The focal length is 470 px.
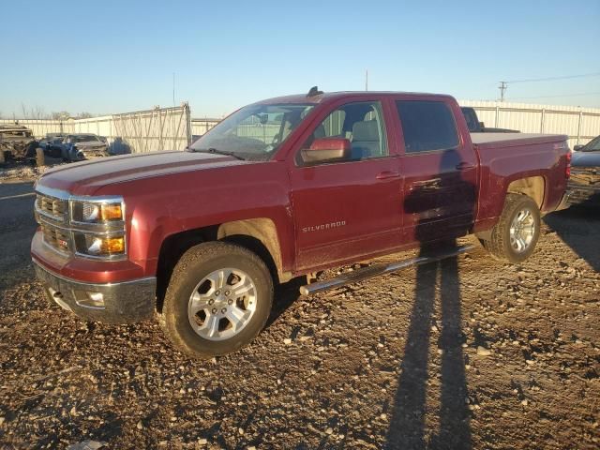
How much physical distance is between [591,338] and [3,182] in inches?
684

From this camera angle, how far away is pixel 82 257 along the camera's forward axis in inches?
125

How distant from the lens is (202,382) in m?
3.22

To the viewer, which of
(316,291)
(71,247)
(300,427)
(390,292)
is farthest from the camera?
(390,292)

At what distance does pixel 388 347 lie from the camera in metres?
3.63

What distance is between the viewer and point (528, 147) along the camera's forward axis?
546 centimetres

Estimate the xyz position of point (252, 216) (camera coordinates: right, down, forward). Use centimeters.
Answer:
(-35, -7, 348)

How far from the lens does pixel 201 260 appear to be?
3330mm

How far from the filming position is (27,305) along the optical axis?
180 inches

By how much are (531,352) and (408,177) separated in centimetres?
179

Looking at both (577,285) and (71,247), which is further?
(577,285)

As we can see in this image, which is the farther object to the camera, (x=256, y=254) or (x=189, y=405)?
(x=256, y=254)

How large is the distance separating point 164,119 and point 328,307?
16693 millimetres

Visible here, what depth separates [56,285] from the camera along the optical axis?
3.31m

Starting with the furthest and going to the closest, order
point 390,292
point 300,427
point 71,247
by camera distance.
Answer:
point 390,292
point 71,247
point 300,427

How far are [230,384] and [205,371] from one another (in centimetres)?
27

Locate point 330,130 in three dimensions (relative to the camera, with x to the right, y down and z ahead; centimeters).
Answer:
(27, -83, 408)

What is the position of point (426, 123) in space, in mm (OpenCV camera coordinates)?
(1282, -1034, 4734)

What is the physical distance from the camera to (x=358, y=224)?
4.11 meters

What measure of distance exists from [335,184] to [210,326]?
1.52 m

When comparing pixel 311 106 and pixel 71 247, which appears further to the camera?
pixel 311 106

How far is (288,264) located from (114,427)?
168 cm

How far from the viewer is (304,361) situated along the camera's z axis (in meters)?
3.48
